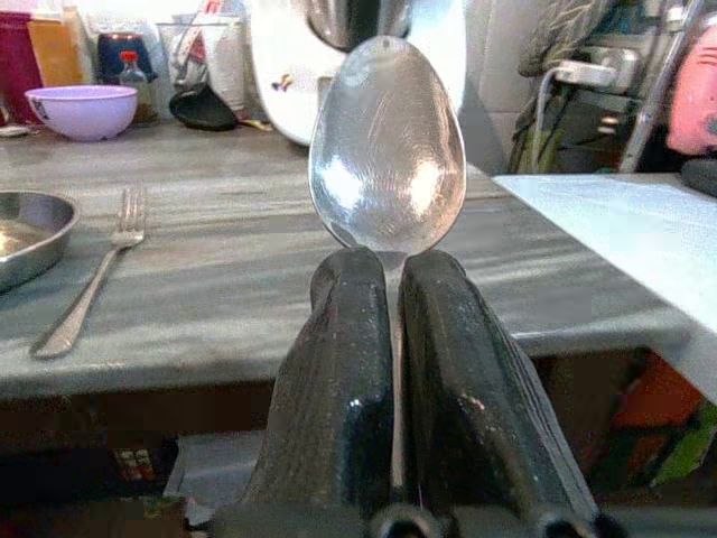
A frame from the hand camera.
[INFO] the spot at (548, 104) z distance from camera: 770 mm.
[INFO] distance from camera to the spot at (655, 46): 569 mm.
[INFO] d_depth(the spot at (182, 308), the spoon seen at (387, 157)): 144 mm.
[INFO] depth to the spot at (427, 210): 122 mm.
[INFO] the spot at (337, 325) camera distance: 68 mm.
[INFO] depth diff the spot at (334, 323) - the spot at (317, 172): -62 mm.
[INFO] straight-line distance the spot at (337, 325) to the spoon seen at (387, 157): 69 mm.
